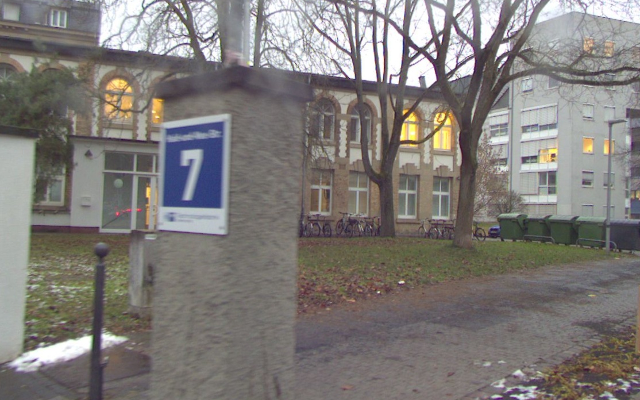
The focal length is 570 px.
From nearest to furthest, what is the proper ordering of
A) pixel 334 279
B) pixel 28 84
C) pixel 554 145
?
pixel 334 279 → pixel 28 84 → pixel 554 145

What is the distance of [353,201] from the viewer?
98.3ft

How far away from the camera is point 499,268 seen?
12.7m

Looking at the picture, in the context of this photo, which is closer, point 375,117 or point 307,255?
point 307,255

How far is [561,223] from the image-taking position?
85.7 ft

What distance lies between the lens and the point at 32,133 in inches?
181

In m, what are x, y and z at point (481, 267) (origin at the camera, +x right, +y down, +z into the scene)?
(3.48, 1.40, 12.66)

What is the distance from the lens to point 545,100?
57254 millimetres

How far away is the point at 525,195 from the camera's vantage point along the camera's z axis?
5917 centimetres

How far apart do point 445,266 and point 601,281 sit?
288 centimetres

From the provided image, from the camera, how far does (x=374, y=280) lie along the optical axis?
31.9 ft

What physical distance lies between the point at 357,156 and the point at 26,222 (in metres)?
25.2

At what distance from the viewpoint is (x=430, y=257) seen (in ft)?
47.0

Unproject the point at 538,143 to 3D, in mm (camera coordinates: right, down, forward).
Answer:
(21498, -5345, 57869)

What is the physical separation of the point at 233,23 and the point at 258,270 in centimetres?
819

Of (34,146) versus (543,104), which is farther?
(543,104)

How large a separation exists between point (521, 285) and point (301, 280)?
12.7 feet

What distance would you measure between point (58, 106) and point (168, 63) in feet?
22.1

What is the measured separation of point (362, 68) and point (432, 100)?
349 inches

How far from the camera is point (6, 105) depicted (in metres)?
17.5

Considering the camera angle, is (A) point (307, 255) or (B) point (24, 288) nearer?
(B) point (24, 288)

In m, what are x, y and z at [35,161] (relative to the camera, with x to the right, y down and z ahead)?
(-2.40, -0.31, 4.66)

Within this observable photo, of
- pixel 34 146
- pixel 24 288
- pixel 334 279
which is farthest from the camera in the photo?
pixel 334 279
